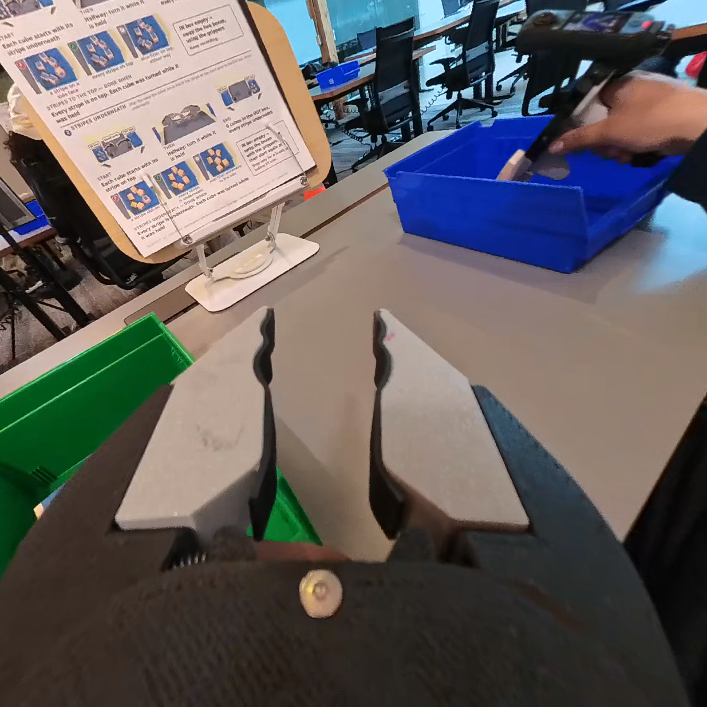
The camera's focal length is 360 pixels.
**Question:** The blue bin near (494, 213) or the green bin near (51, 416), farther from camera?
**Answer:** The blue bin sits farther back.

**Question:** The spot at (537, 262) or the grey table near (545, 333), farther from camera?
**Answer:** The spot at (537, 262) sits farther back.

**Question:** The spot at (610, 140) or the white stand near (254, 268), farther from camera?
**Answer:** The white stand near (254, 268) sits farther back.

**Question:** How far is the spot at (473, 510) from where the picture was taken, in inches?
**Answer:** The camera is 2.6 in from the spot at (473, 510).

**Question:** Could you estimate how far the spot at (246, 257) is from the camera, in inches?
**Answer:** 26.0 in, roughly.

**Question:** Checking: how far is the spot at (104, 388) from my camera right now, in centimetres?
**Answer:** Estimated at 35.9 cm.

